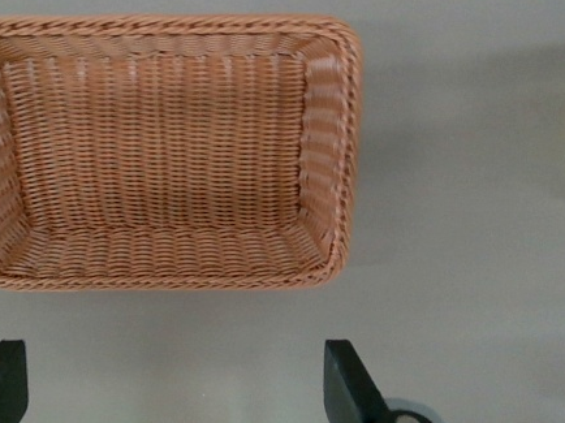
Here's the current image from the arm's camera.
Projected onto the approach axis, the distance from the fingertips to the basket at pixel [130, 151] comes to 31.7 cm.
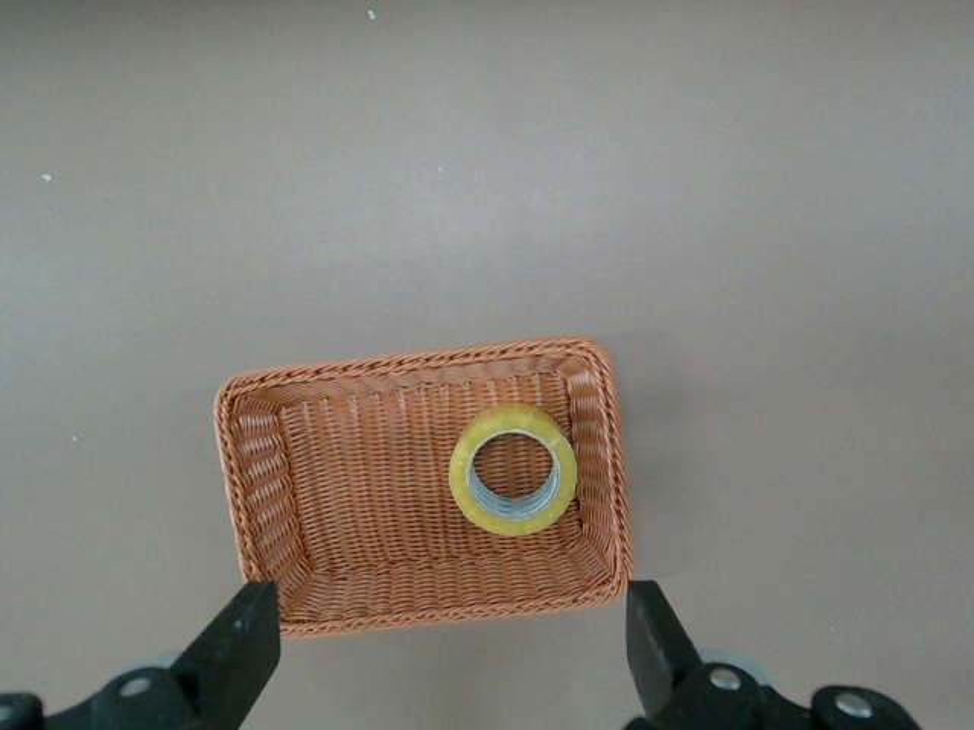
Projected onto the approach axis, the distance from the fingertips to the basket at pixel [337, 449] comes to 39.4 cm.
